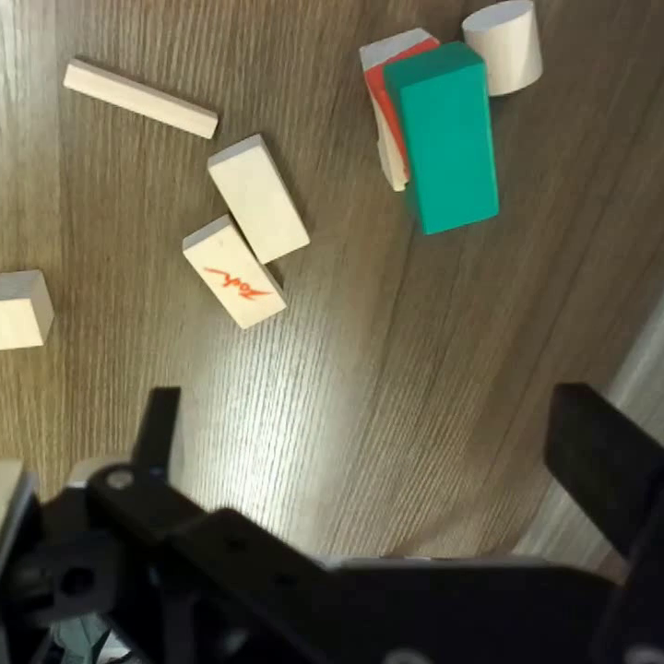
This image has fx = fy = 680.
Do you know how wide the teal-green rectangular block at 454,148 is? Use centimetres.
3.1 cm.
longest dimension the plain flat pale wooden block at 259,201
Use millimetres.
63 mm.
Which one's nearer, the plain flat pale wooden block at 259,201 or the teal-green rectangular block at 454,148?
The teal-green rectangular block.
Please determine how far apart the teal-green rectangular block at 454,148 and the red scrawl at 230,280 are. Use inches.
5.9 in.
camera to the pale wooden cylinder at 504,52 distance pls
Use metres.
0.287 m.
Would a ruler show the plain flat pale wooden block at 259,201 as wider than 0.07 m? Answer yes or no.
No.
